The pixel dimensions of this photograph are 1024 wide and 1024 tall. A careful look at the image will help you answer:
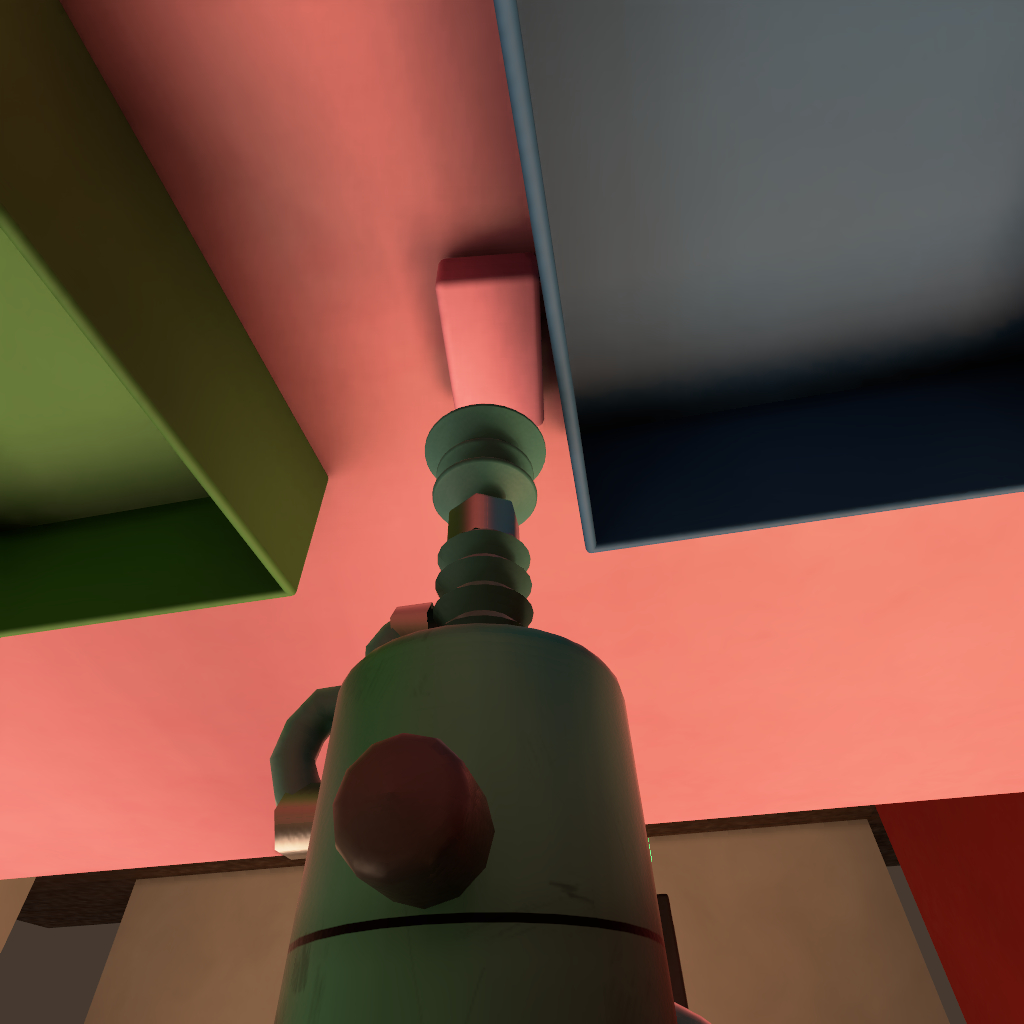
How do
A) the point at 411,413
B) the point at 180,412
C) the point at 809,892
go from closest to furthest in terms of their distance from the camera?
the point at 180,412, the point at 411,413, the point at 809,892

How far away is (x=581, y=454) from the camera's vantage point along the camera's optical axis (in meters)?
0.135

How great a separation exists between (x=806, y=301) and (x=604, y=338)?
0.054 meters

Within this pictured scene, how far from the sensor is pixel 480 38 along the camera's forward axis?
0.121m

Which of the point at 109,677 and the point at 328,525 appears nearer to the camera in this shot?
the point at 328,525

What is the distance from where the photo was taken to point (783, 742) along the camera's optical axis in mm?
368

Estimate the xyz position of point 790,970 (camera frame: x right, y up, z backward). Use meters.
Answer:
(1.192, -1.963, -2.575)

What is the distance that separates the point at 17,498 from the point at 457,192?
18.2cm

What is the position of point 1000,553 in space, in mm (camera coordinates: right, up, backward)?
(196, -17, -241)

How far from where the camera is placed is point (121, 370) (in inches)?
4.60

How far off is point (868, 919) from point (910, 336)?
3407 millimetres

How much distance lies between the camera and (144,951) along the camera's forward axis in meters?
3.120

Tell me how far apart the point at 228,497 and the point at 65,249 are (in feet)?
0.191

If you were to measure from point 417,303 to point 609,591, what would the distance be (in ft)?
0.476

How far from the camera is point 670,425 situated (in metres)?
0.184

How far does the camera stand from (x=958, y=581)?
254 millimetres

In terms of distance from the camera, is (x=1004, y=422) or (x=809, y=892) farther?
(x=809, y=892)

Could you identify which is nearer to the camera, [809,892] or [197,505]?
[197,505]

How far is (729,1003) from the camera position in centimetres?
254.0

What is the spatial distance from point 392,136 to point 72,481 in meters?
0.155

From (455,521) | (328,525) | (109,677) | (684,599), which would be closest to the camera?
(455,521)

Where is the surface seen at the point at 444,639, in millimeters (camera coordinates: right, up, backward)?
(-8, -15, -70)

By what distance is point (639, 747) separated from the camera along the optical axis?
1.208ft
